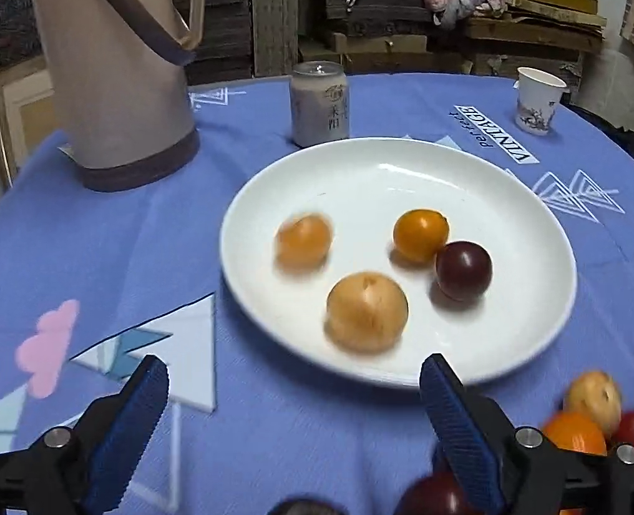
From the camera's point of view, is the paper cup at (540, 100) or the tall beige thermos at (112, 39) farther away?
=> paper cup
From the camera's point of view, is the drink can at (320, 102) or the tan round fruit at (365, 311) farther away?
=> drink can
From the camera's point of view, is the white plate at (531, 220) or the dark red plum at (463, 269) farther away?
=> white plate
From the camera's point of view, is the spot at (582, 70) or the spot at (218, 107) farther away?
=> spot at (582, 70)
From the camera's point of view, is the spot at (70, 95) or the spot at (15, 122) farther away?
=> spot at (15, 122)
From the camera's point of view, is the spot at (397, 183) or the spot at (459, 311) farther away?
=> spot at (397, 183)
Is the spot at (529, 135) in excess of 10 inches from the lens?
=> Yes.
